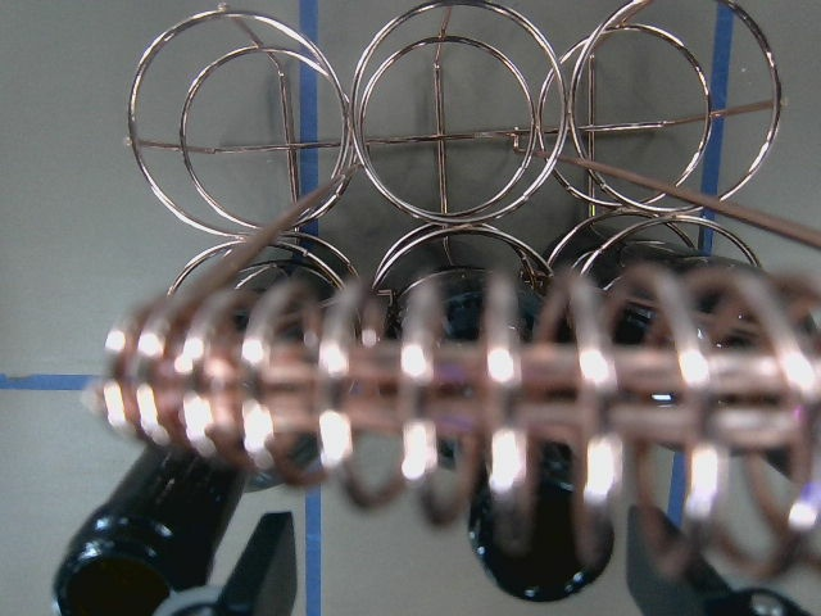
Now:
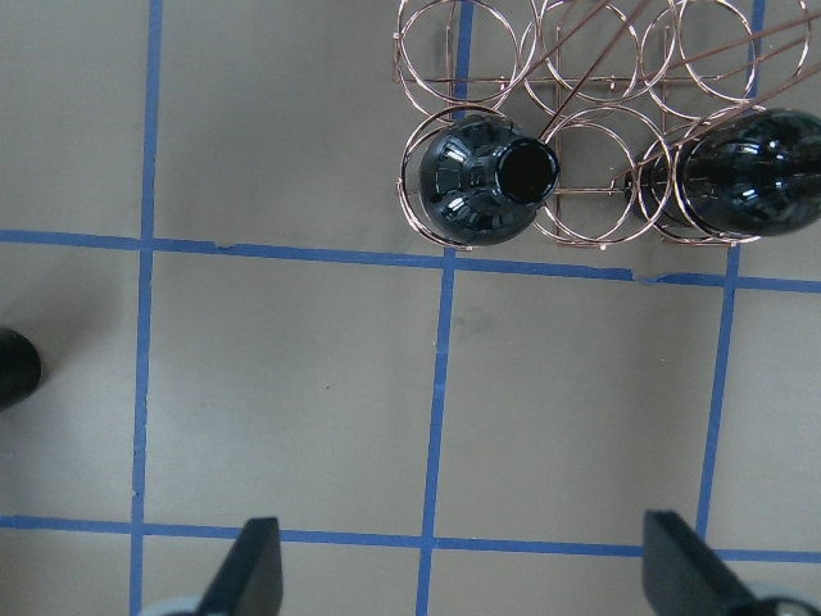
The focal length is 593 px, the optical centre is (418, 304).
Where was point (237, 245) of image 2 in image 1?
[34, 377]
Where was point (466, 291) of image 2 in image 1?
hidden
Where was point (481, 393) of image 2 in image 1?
[367, 542]
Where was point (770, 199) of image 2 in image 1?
hidden
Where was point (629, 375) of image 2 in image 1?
hidden
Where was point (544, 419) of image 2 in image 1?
[450, 568]
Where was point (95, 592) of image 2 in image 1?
out of view
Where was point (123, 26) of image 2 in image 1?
out of view
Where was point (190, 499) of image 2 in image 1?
out of view
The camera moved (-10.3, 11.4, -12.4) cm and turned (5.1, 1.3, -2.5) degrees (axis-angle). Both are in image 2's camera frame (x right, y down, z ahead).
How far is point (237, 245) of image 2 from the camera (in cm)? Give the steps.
In image 1: (34, 377)
Lens distortion: small
Corrected for the turn = (34, 377) rotated by (-5.1, -1.3, 2.5) degrees = (5, 415)
Parallax in x = 5 − 237 = -232 px
Pixels from centre = 5 − 418 = -413 px
Depth = (focal length × move right − pixels from centre × move ahead) / parallax = (593 × (-10.3) − (-413) × (-12.4)) / (-232) = (-6107.9 − 5121.2) / (-232) = -11229.1 / (-232) = 48.4 cm
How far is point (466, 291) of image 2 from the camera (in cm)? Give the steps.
In image 1: hidden, so can't triangulate
Estimated depth ≈ 48.9 cm
